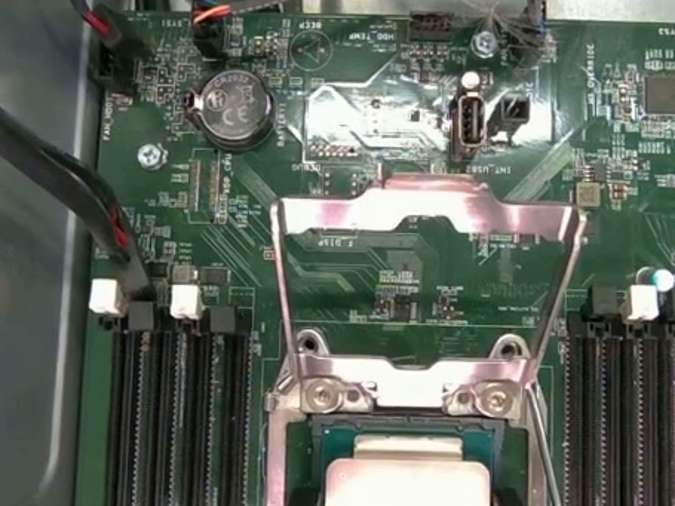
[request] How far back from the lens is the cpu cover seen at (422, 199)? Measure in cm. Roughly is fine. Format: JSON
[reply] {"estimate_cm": 11}
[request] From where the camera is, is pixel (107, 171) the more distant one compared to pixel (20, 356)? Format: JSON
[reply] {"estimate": true}
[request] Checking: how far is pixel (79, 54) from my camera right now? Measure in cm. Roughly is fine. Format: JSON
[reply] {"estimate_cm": 17}
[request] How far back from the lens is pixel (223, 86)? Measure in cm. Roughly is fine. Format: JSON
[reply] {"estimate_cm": 17}
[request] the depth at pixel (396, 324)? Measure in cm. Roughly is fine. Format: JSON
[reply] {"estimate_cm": 16}
